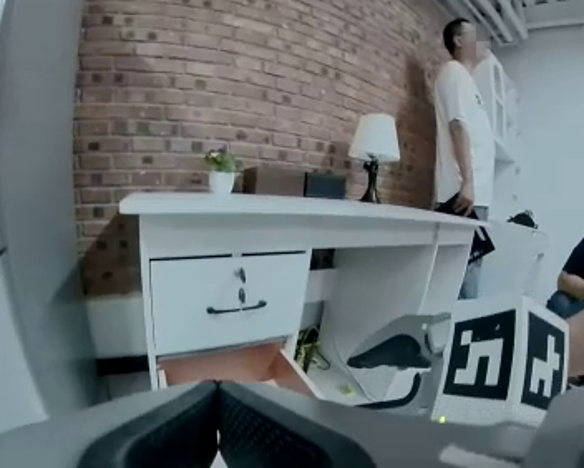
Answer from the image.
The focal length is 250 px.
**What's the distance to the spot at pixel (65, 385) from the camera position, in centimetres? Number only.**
34.2

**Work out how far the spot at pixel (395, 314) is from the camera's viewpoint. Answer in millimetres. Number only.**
929

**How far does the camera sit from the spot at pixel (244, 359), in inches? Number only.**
20.3

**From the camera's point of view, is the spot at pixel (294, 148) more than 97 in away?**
no

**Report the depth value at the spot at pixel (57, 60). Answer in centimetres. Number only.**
36.4

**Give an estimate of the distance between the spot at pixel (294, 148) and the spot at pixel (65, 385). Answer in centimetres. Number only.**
115.1

